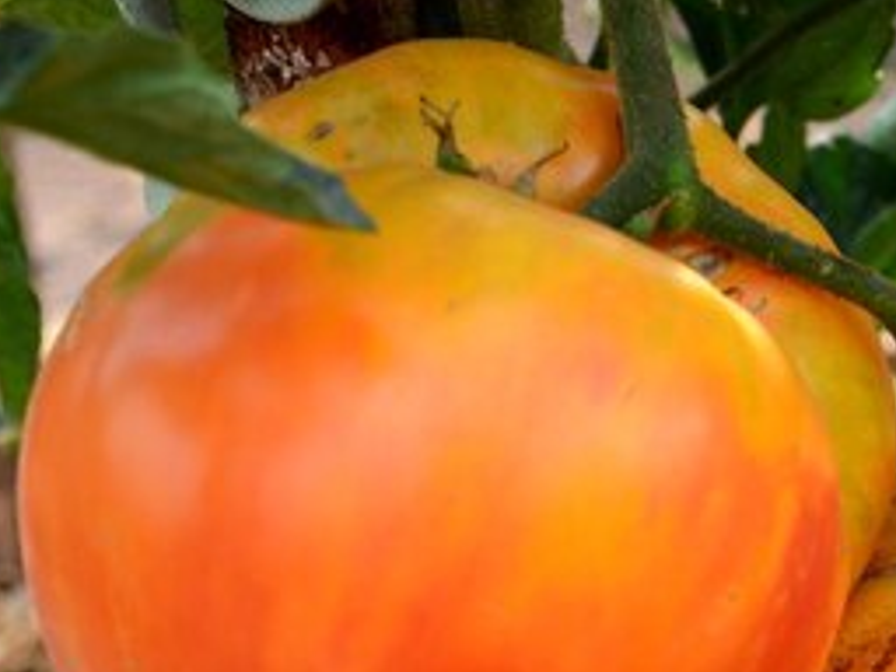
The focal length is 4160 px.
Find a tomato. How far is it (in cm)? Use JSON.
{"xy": [442, 516], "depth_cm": 48.1}
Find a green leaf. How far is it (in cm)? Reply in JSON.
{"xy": [148, 117], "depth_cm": 45.6}
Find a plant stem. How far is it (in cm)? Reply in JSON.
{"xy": [719, 215], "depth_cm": 54.9}
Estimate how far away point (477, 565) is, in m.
0.48
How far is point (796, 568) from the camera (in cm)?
51.0
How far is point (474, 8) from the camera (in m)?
0.61
